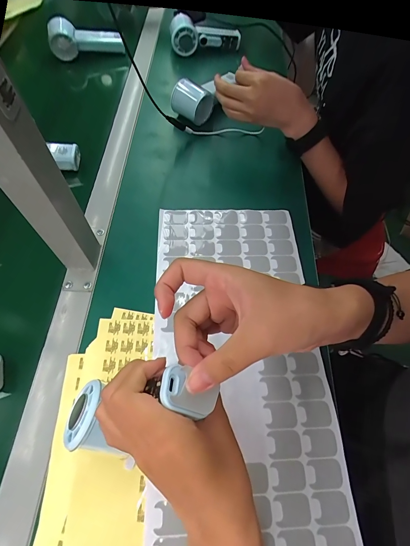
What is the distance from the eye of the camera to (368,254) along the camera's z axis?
2.481ft

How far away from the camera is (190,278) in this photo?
21.0 centimetres

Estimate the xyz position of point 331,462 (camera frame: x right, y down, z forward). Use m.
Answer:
(0.127, 0.190, 0.289)

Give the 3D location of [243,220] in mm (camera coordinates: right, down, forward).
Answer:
(57, -78, 422)

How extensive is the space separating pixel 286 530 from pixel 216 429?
15.8cm

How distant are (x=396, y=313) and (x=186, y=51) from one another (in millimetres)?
646

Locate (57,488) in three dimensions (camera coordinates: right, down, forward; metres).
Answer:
(-0.139, 0.203, 0.271)

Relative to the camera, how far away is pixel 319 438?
0.296 metres

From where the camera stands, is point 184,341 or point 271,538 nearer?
point 184,341

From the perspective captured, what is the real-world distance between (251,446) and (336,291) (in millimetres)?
183

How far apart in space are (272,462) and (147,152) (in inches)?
18.60

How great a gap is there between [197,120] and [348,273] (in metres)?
0.563

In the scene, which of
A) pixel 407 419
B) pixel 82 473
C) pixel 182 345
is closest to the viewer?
pixel 182 345

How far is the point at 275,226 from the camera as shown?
422mm

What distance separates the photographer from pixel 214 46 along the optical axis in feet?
2.032

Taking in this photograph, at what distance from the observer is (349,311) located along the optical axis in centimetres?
20.0

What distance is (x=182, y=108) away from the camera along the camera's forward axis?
512mm

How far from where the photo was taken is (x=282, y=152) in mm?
470

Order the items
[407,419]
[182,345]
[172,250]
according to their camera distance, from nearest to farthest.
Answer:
[182,345], [407,419], [172,250]

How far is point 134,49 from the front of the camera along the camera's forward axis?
636mm

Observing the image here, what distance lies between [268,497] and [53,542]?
0.196 metres

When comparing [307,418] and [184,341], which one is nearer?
[184,341]

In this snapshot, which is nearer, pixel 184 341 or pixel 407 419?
pixel 184 341
